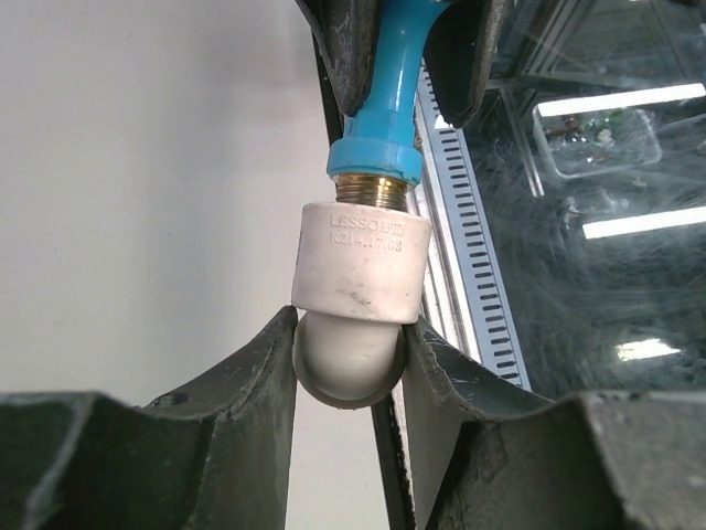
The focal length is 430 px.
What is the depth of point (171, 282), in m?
0.422
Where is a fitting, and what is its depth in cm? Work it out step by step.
Position in the image: (361, 260)
Edges: (341, 408), (373, 176)
Span in pixels = √((373 - 341)² + (408 - 176)²) = 234 px
Actual span ≈ 6.5 cm
Distance from the camera = focal length × actual span / span in pixels = 430 × 6.5 / 234 = 11.9 cm
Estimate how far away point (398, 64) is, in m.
0.114
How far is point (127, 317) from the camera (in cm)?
41.1
